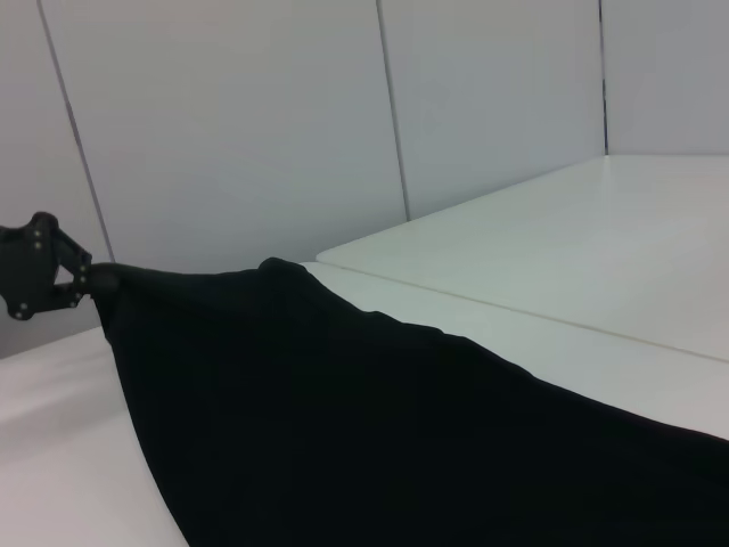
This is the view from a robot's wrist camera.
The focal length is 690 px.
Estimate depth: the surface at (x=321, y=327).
Maybe 58.3cm.
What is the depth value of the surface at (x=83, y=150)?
About 76.8cm.
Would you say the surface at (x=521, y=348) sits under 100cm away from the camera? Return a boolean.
true
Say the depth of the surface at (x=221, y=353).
The depth is 55.6cm.
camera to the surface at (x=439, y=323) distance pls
Estimated at 57.9cm.
